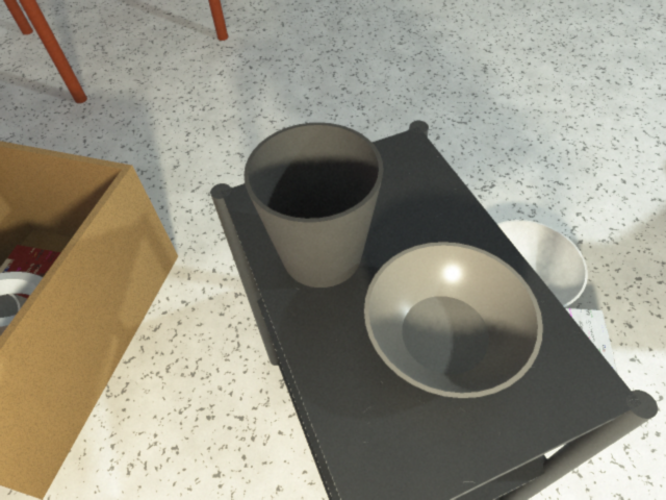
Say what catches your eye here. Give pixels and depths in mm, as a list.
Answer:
- bowl (453, 320): 359 mm
- cup (315, 189): 391 mm

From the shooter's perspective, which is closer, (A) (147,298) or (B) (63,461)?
(B) (63,461)

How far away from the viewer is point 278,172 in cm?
36.4

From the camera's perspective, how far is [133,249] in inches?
28.96

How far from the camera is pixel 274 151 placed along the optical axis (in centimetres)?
35.2

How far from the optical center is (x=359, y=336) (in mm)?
358

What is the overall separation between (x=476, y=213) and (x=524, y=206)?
536 millimetres

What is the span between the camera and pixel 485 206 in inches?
35.75

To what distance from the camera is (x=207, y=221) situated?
0.915m

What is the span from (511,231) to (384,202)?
46.1 centimetres

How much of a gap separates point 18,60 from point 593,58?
1401 millimetres

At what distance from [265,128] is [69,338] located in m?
0.596

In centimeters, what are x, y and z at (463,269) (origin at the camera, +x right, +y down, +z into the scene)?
(9.6, 1.4, 36.5)

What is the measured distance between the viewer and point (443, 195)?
0.435 m

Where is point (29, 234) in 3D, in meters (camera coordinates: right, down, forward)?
(-0.555, -0.028, 0.910)

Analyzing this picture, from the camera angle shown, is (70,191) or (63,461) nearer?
(63,461)

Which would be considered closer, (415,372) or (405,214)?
(415,372)

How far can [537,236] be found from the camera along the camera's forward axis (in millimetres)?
815
